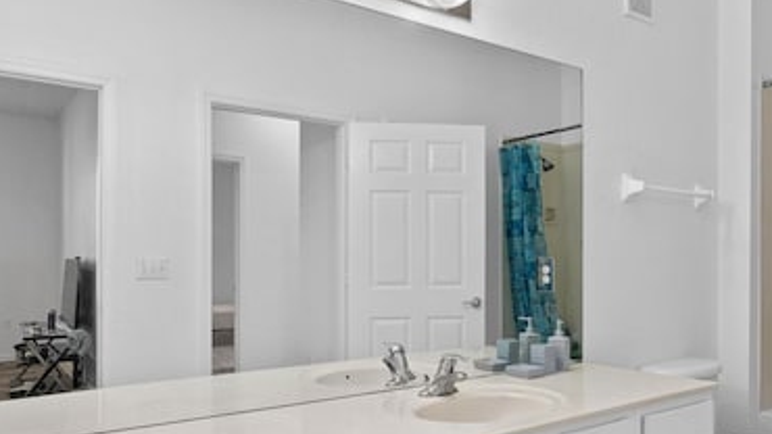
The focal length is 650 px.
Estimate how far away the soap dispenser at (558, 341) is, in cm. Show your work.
Edges: (556, 321), (570, 366)
Physical span ~ 16.8 cm
Span in pixels = sqrt((570 - 556)**2 + (366 - 321)**2) = 47 px
Depth = focal length * physical span / span in pixels = 650 * 16.8 / 47 = 232.3 cm
